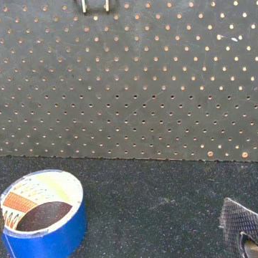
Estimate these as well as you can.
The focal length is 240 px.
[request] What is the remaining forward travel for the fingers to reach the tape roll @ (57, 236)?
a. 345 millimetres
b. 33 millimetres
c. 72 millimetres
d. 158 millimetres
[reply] c
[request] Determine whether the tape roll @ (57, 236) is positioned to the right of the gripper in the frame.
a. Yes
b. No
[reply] b
